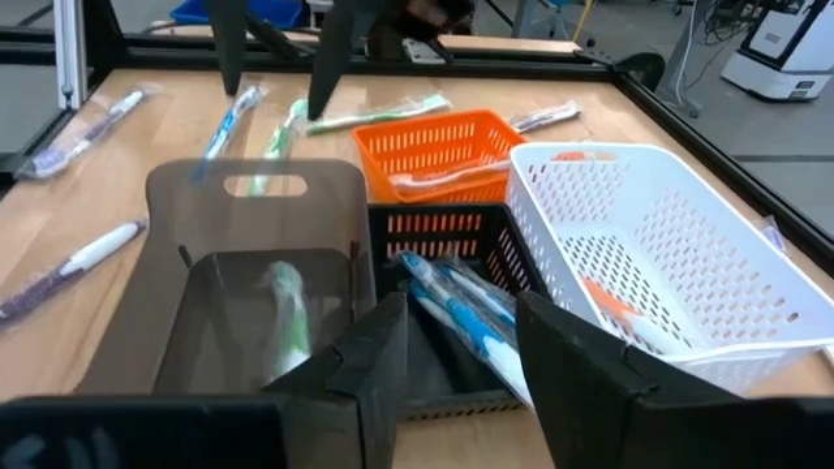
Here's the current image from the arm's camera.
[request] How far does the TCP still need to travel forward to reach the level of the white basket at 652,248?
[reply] 23.9 centimetres.
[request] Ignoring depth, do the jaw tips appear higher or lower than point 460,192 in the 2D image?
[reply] Lower.
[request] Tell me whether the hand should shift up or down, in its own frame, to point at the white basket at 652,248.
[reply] Down.
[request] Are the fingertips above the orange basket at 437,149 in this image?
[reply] No.
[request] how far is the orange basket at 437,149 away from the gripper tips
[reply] 33.9 centimetres.
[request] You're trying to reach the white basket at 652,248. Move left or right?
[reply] Right.
